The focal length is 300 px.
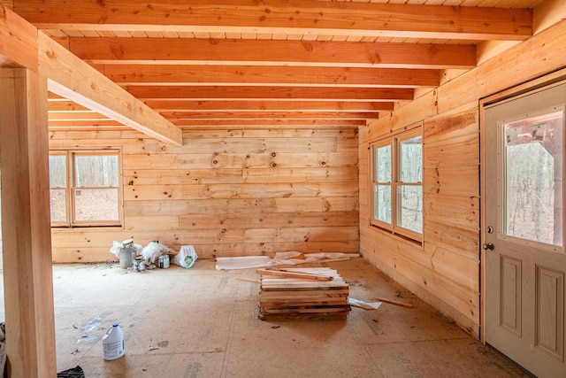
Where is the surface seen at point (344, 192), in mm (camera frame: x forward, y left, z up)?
(5508, -1125, -65)

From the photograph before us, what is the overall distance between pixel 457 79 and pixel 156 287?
4255 mm

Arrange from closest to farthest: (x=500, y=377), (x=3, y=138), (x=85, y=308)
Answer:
(x=3, y=138) < (x=500, y=377) < (x=85, y=308)

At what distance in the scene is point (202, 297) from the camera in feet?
12.0

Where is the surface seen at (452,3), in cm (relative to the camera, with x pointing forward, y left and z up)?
(191, -107, 118)

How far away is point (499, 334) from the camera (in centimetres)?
240

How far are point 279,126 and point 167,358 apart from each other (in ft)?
12.6

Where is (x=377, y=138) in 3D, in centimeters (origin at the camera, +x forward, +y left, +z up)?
(461, -144, 77)

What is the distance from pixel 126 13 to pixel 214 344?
2.54 m

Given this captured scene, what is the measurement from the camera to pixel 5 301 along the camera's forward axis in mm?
1689

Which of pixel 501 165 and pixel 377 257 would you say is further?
pixel 377 257

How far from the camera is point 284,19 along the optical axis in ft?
6.03

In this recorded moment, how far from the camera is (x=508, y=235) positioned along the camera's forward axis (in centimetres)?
228

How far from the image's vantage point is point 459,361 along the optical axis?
2324mm

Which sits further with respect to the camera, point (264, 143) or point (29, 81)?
point (264, 143)

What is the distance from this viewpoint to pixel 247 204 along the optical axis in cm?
541

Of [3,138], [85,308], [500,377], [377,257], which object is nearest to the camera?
[3,138]

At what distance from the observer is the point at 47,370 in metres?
1.79

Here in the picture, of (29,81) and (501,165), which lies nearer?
(29,81)

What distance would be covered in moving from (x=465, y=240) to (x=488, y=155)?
79 cm

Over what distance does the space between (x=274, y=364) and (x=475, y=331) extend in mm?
1783

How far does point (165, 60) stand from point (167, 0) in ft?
1.92

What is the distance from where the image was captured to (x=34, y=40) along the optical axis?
1755 millimetres
